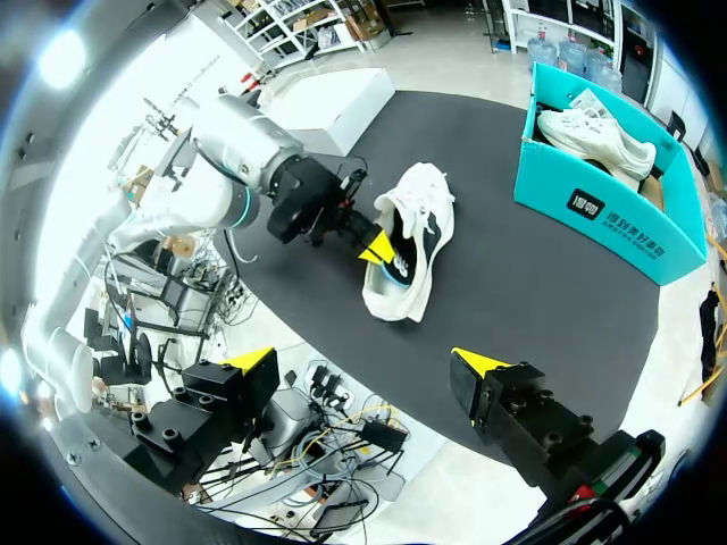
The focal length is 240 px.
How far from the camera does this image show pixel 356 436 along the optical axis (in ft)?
3.031

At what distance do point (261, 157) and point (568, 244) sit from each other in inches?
19.44

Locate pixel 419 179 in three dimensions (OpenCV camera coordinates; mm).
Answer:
(94, -151, 387)

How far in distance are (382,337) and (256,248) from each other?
415 mm

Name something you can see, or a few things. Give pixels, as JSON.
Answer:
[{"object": "teal cardboard shoebox", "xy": [591, 193]}]

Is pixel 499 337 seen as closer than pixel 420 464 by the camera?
Yes

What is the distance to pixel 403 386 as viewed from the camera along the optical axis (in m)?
0.356

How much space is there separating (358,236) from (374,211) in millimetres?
182

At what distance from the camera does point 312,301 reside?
1.552 feet

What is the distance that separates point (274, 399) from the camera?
93.7 cm

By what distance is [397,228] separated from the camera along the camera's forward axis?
363 mm

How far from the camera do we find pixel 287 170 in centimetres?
26.9

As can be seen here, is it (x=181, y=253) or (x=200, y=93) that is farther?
(x=200, y=93)

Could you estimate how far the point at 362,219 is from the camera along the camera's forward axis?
311mm

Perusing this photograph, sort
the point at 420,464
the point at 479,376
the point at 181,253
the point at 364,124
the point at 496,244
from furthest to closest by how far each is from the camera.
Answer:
1. the point at 181,253
2. the point at 420,464
3. the point at 364,124
4. the point at 496,244
5. the point at 479,376

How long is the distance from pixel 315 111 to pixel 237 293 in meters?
1.536

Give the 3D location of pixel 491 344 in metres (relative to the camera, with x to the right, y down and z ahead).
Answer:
(0.195, 0.118, 0.321)

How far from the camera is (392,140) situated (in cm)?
52.0
